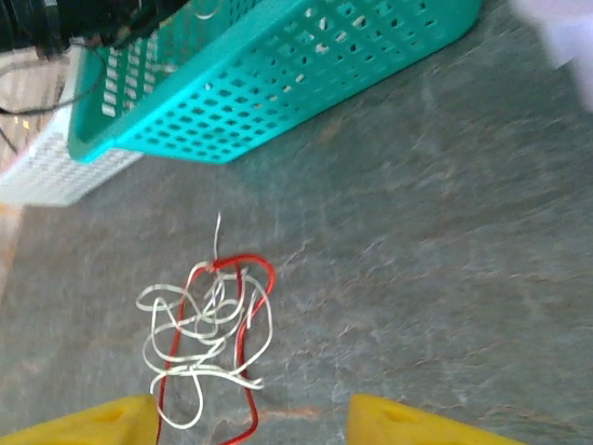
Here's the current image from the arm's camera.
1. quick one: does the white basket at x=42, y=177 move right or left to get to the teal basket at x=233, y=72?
right
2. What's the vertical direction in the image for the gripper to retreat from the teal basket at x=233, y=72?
down
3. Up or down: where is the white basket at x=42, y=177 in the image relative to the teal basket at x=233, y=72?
down
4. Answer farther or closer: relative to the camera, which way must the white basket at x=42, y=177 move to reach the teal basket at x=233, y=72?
closer
